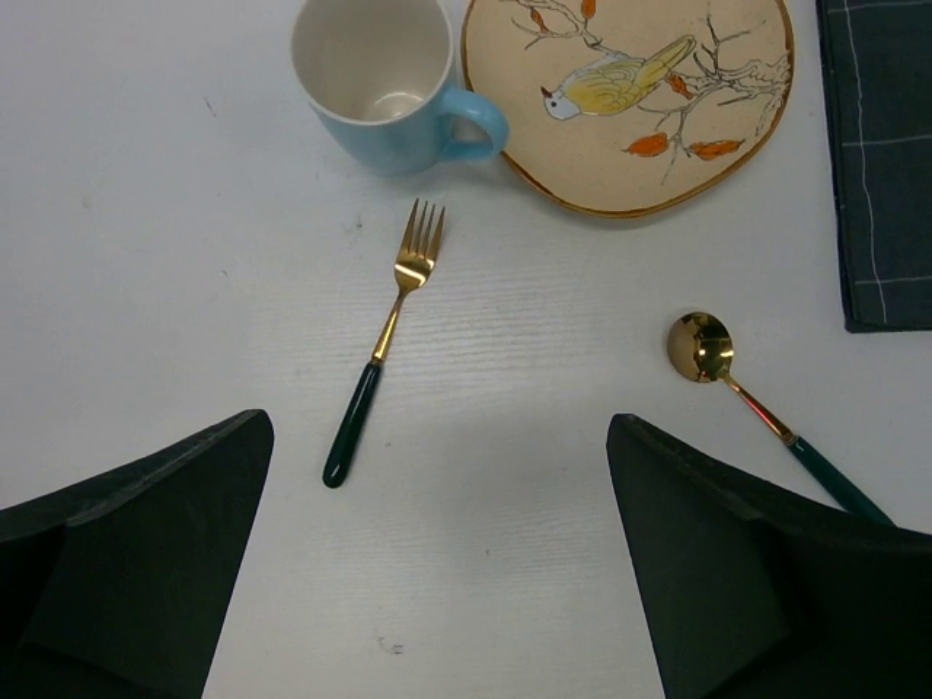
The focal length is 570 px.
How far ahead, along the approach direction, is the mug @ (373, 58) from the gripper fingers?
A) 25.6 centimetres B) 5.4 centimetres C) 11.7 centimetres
A
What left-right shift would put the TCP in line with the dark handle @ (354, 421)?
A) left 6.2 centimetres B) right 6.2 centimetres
A
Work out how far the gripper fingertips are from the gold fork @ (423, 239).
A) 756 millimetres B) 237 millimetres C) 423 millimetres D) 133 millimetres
B
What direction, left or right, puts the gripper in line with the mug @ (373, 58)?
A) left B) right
A
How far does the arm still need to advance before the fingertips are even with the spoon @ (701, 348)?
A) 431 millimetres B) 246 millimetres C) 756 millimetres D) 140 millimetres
D
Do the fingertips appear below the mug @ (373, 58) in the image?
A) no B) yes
B
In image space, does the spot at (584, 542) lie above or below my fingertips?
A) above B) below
B
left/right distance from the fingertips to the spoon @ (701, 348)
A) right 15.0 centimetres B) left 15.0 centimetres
A
